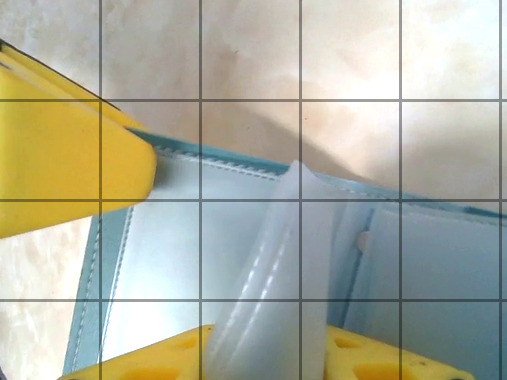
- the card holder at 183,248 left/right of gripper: left
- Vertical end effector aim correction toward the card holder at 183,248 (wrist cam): up
